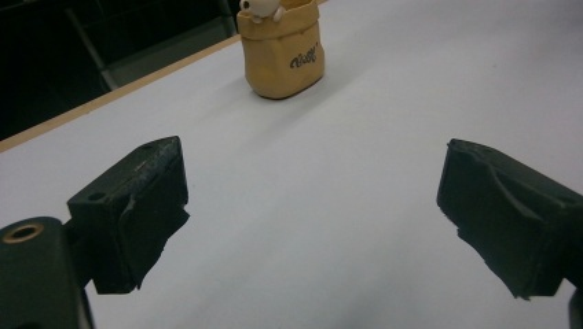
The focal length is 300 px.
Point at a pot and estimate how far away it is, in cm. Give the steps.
Pixel: (282, 52)
Edges: (243, 52), (320, 42)
Apparent span = sqrt((320 - 243)^2 + (52 - 42)^2) = 78 px
Actual span: about 7.5 cm
Depth = focal length * actual span / apparent span = 300 * 7.5 / 78 = 28.8 cm
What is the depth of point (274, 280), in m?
0.15
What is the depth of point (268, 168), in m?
0.22
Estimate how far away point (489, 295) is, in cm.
13.0
